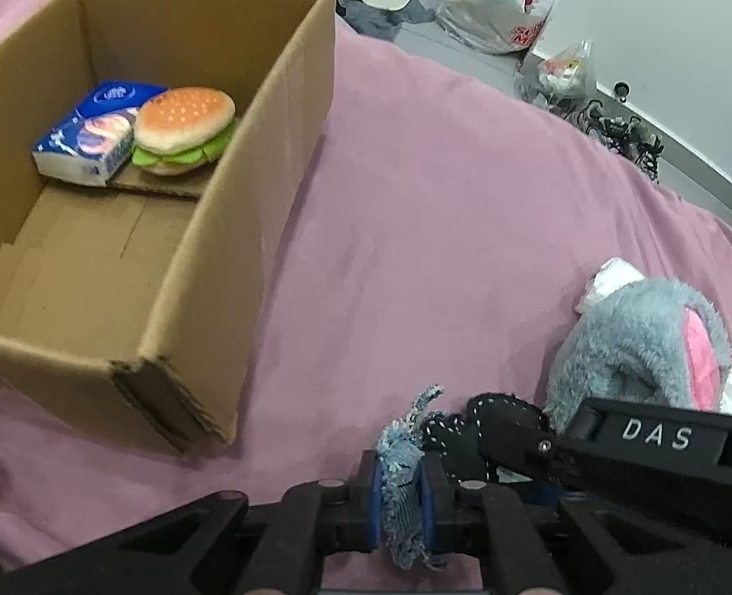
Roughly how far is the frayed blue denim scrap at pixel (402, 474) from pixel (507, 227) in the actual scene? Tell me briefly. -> My estimate is 158 millimeters.
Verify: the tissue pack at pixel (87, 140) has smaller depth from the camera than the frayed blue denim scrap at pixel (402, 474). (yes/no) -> No.
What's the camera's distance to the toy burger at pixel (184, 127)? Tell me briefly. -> Depth: 191 millimeters.
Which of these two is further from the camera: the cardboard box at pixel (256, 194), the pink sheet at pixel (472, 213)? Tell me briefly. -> The farther one is the pink sheet.
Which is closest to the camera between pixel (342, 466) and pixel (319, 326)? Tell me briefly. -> That would be pixel (342, 466).
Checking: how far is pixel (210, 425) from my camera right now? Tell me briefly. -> Pixel (210, 425) sits about 125 millimeters away.
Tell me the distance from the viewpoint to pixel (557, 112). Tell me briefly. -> The camera is 976 millimeters from pixel (557, 112).
